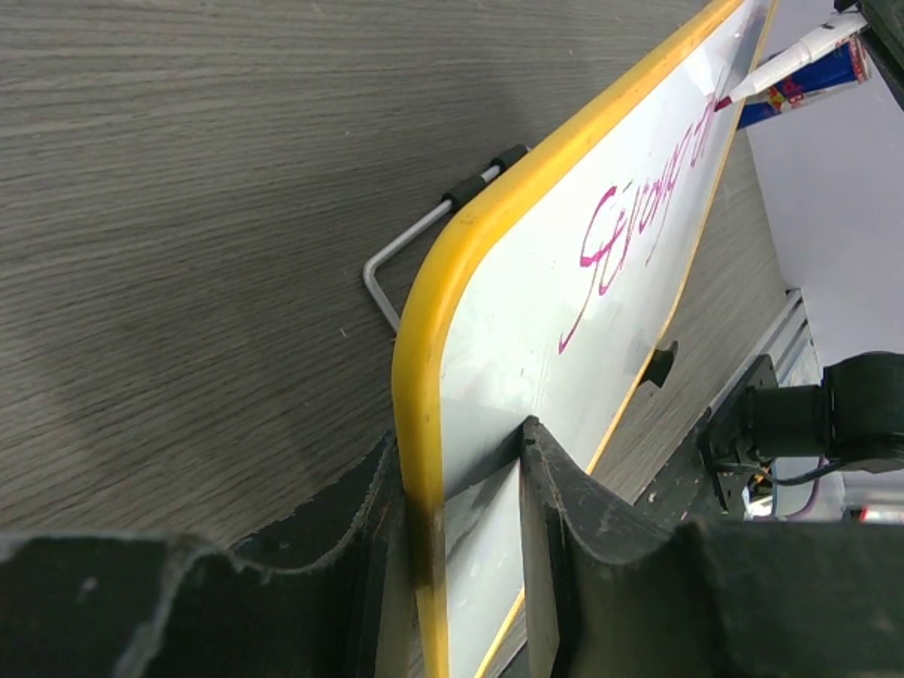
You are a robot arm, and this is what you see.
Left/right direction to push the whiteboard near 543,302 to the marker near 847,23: right.
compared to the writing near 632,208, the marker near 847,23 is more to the right in this shot.
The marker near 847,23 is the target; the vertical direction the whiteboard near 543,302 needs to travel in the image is up.
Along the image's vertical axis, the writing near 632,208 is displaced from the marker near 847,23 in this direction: down.
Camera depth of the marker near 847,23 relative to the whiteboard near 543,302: farther.
